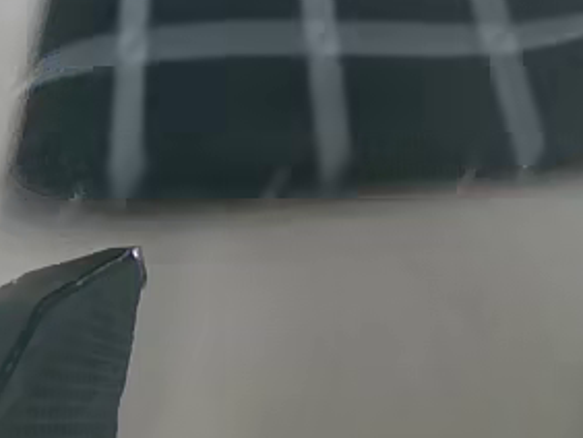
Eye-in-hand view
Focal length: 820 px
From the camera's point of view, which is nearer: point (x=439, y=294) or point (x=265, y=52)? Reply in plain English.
Between point (x=439, y=294) and point (x=265, y=52), the one more in the foreground is point (x=439, y=294).
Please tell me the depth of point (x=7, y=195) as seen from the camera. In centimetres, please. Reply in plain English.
From where the picture was taken, point (x=7, y=195) is about 14.9 cm away.
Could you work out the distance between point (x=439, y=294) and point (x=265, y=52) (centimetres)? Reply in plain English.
A string stretched from point (x=439, y=294) to point (x=265, y=52) would measure 5.7 cm.
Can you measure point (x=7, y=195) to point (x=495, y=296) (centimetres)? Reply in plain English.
The distance separating point (x=7, y=195) and point (x=495, y=296) is roughly 8.6 cm.
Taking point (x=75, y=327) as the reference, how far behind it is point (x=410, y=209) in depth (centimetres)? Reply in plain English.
Relative to point (x=75, y=327), point (x=410, y=209) is further back by 5.8 cm.
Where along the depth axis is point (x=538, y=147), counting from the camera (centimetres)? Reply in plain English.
Point (x=538, y=147) appears at a camera distance of 14.1 cm.
